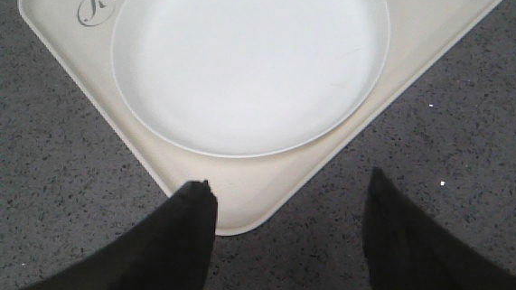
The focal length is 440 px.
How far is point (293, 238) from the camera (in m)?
0.251
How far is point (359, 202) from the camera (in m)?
0.257
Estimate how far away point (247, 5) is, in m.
0.323
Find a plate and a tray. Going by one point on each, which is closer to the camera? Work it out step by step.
Plate: pixel (251, 37), depth: about 31.1 cm
Tray: pixel (70, 0), depth: about 34.4 cm
Comparison: 31.1 < 34.4
Answer: plate
